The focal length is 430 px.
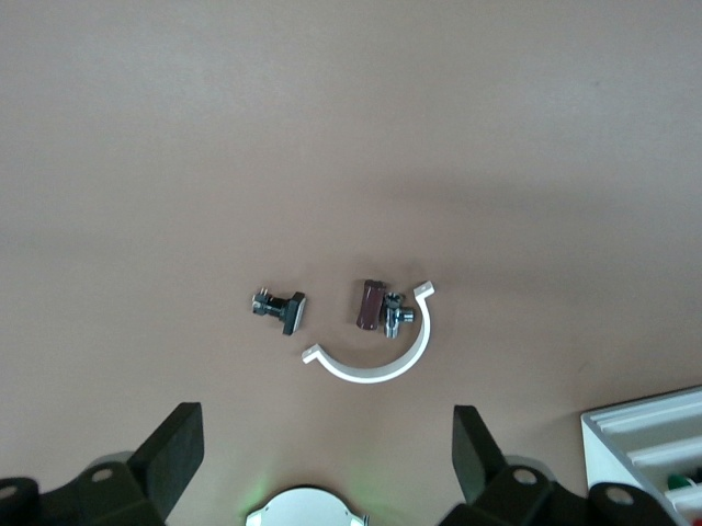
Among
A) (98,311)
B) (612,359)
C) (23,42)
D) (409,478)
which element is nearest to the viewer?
(23,42)

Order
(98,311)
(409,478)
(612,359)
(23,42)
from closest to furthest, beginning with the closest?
(23,42)
(98,311)
(612,359)
(409,478)

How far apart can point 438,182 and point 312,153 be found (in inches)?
6.17

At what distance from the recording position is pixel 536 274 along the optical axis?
0.565m

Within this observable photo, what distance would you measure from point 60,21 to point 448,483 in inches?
31.36

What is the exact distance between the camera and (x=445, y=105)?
49.2 centimetres

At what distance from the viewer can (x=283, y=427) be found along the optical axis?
629 millimetres

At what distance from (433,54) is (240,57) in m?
0.215

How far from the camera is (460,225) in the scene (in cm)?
53.9

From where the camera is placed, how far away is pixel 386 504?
26.95 inches

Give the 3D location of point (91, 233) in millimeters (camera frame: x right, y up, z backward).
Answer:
(-327, 42, -525)

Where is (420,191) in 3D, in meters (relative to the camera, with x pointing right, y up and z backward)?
(0.081, 0.094, -0.523)

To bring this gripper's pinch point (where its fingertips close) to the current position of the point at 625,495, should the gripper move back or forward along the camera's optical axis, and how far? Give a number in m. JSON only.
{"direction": "back", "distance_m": 0.070}

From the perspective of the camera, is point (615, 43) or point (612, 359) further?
point (612, 359)

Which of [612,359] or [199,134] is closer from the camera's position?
[199,134]

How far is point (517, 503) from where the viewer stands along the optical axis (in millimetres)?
95

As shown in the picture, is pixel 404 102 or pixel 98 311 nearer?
pixel 404 102

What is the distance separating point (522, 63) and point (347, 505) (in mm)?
681

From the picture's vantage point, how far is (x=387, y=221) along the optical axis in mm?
535

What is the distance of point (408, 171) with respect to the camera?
0.515 meters

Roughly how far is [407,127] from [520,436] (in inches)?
19.35

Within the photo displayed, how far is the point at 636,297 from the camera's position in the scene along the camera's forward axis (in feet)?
1.910

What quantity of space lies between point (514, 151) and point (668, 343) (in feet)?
1.225

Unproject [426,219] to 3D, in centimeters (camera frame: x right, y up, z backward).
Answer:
(9.0, 6.0, -53.5)

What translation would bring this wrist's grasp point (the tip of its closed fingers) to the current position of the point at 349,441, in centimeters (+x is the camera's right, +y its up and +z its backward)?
(0.3, -20.0, -47.7)

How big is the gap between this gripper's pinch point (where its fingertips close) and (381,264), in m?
0.396

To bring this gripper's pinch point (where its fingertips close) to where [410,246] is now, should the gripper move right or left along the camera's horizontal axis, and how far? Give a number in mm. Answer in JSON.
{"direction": "right", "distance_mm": 82}
